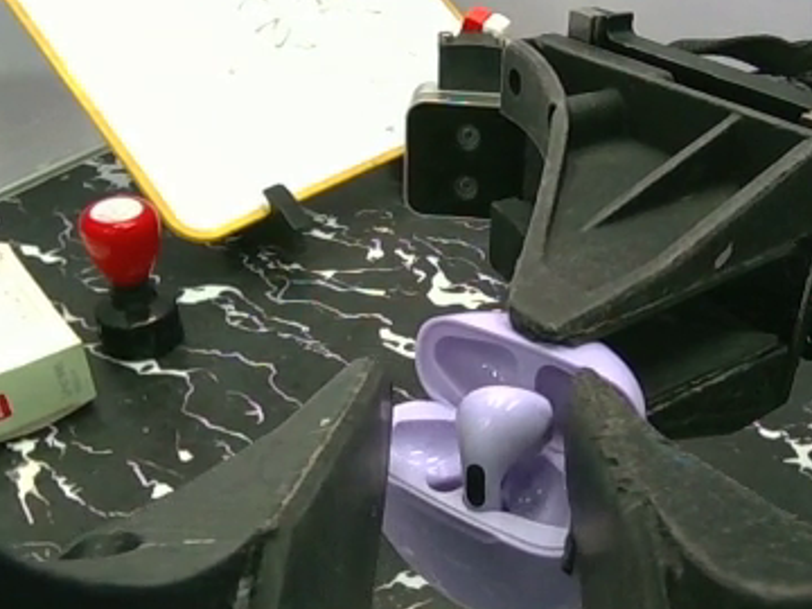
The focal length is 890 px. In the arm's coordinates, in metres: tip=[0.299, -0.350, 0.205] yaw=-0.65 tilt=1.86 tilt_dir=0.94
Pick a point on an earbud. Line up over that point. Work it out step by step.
Earbud: at (504, 420)
Spot straight below the gripper: (469, 457)
Offset right in the picture ≈ 0.004 m
Offset up in the picture ≈ -0.004 m
Picture right, in the arm's axes = (cos(yaw), sin(yaw)) = (cos(-0.65), sin(-0.65)) = (0.796, -0.605)
Picture up, in the arm's axes = (-sin(yaw), cos(yaw)) = (0.605, 0.796)
Move = offset right * picture right + offset up * picture up = 0.004 * (0.796, -0.605) + (-0.004) * (0.605, 0.796) = (0.001, -0.006) m
Target = tip + move = (0.299, -0.350) + (0.001, -0.006) = (0.300, -0.356) m
Length of the move = sqrt(0.001^2 + (-0.006)^2) = 0.006 m
Lined up before the move (within 0.02 m)? 0.006 < 0.02, so yes
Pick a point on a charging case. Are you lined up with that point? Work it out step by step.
Charging case: at (492, 560)
Spot straight below the gripper: (469, 457)
Offset right in the picture ≈ 0.004 m
Offset up in the picture ≈ -0.017 m
Picture right, in the arm's axes = (cos(yaw), sin(yaw)) = (cos(-0.65), sin(-0.65)) = (0.796, -0.605)
Picture up, in the arm's axes = (-sin(yaw), cos(yaw)) = (0.605, 0.796)
Move = offset right * picture right + offset up * picture up = 0.004 * (0.796, -0.605) + (-0.017) * (0.605, 0.796) = (-0.007, -0.016) m
Target = tip + move = (0.299, -0.350) + (-0.007, -0.016) = (0.292, -0.366) m
Length of the move = sqrt((-0.007)^2 + (-0.016)^2) = 0.017 m
Lined up (within 0.02 m)? 0.017 < 0.02, so yes
